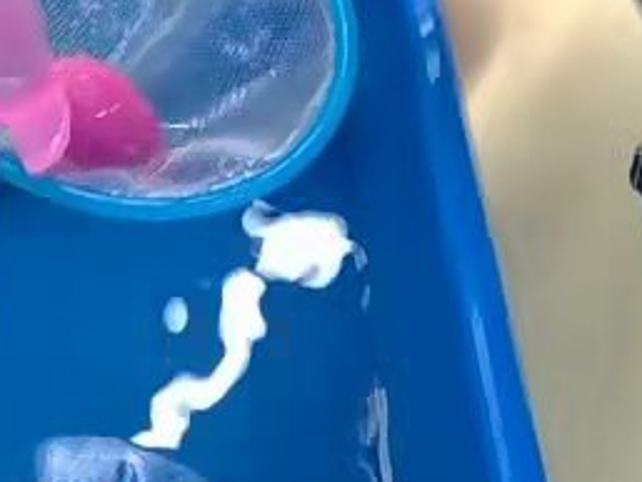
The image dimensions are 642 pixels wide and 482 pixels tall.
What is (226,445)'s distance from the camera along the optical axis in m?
0.242

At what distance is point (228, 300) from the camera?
0.267 meters

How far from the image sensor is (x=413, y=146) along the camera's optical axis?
243mm

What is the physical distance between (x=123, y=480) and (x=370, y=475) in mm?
59

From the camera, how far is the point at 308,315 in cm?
26.8

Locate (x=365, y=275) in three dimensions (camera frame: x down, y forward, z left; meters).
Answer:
(0.009, 0.278, -0.012)

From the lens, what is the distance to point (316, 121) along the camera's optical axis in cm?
17.6

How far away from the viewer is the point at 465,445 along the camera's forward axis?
0.197 m

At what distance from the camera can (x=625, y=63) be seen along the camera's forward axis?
0.400 meters

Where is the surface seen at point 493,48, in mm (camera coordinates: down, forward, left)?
(-76, 385, -68)

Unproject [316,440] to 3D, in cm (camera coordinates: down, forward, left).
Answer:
(4.8, 24.7, 0.2)

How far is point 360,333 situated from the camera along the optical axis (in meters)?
0.268

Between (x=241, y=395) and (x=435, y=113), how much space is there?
8.5 cm

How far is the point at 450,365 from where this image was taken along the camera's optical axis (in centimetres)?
20.9
